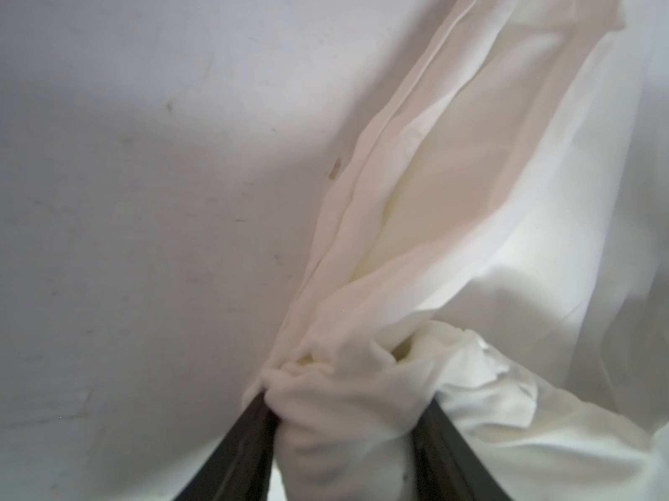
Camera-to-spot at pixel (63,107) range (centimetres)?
Approximately 6.9 centimeters.
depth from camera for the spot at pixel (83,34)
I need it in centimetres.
Approximately 6.8 centimeters.
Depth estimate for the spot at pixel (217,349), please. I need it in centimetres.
Approximately 9.0 centimeters.
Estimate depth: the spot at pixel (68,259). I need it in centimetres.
Approximately 7.4 centimeters.
